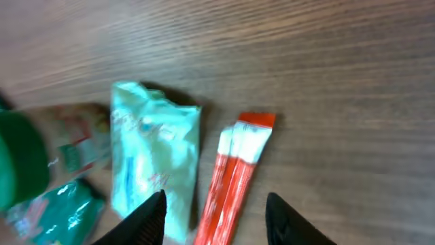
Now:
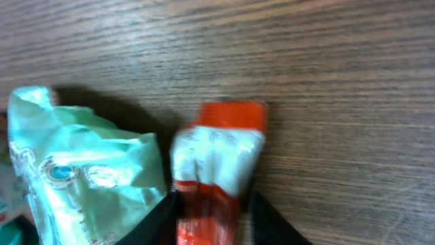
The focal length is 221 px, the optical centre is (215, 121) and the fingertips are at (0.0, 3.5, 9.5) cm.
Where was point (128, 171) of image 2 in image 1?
[183, 129]
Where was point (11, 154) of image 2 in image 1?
[112, 119]
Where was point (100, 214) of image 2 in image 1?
[160, 154]
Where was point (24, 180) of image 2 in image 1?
[117, 134]
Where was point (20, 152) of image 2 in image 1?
[121, 116]
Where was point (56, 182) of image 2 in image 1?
[142, 132]
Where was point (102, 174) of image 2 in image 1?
[167, 131]
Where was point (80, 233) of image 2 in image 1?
[148, 166]
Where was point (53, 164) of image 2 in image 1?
[142, 122]
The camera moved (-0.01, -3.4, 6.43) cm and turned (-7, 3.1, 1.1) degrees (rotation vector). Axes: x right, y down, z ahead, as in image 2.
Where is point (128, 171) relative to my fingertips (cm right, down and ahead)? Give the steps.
Match in image 1: (183, 129)
Lens distortion: small
Without the rotation = (183, 129) rotated by (7, -3.1, -1.1) degrees = (170, 103)
Shift in y = 103 − 171 = -68 px
Pixels from centre = 103 − 121 = -18 px
Depth = (focal length × move down − pixels from centre × move ahead) / shift = (221 × (-3.4) − (-18) × 6.43) / (-68) = (-751.4 − (-115.74)) / (-68) = -635.66 / (-68) = 9.3 cm
Right of the camera = (x − centre x) × depth / focal length = (128 − 215) × 9.3 / 221 = -3.7 cm
Down from the camera = (y − centre y) × depth / focal length = (171 − 121) × 9.3 / 221 = 2.1 cm
From the fingertips = (right, down, depth) − fingertips = (-3.7, 2.1, 9.3) − (0.0, 3.5, 9.5) = (-3.7, -1.4, -0.2) cm
Between the fingers? maybe
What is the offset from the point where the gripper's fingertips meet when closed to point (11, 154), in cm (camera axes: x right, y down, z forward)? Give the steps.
Match in image 1: (112, 119)
Lens distortion: small
Without the rotation = (112, 119) rotated by (7, -3.1, -1.1) degrees = (96, 94)
Shift in x = 96 − 11 = 85 px
Pixels from centre = 96 − 215 = -119 px
Depth = (focal length × move right − pixels from centre × move ahead) / shift = (221 × (-0.01) − (-119) × 6.43) / 85 = (-2.21 − (-765.17)) / 85 = 762.96 / 85 = 9.0 cm
Right of the camera = (x − centre x) × depth / focal length = (11 − 215) × 9.0 / 221 = -8.3 cm
Down from the camera = (y − centre y) × depth / focal length = (154 − 121) × 9.0 / 221 = 1.3 cm
From the fingertips = (right, down, depth) − fingertips = (-8.3, 1.3, 9.0) − (0.0, 3.5, 9.5) = (-8.3, -2.2, -0.5) cm
Between the fingers? no
